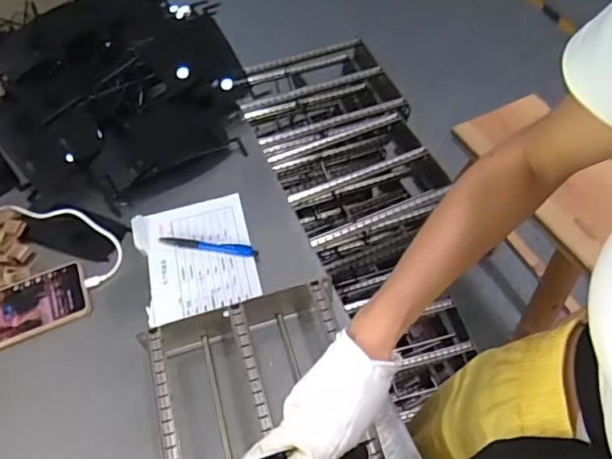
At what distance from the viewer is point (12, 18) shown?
185.7cm

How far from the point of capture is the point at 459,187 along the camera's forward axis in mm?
449

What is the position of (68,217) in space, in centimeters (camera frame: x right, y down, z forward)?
(-30.7, -1.6, 70.9)

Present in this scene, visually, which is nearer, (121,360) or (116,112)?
(121,360)

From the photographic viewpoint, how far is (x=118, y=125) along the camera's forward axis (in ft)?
2.557

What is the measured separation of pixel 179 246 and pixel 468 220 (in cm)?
37.8

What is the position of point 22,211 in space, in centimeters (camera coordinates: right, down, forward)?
(-37.3, -2.4, 72.0)

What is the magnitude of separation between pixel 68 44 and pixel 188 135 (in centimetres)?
23.3

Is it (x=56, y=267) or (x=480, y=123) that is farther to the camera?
(x=480, y=123)

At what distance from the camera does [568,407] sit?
386 millimetres

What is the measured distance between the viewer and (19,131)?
81.3 centimetres

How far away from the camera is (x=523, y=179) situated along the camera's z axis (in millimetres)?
445

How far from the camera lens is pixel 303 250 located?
68.5cm

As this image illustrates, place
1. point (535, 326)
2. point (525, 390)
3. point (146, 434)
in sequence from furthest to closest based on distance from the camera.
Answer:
point (535, 326)
point (146, 434)
point (525, 390)

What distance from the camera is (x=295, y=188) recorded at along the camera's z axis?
1036 mm

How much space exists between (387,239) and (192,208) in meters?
0.335

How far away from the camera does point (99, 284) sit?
25.85 inches

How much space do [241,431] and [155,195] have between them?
1.088 ft

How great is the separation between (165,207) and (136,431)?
0.280 m

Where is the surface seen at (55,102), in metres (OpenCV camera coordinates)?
(-0.365, -0.185, 0.798)

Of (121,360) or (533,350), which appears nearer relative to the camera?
(533,350)

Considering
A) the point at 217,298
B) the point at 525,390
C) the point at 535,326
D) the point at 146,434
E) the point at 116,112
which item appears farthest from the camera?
the point at 535,326

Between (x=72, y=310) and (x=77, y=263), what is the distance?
0.065m
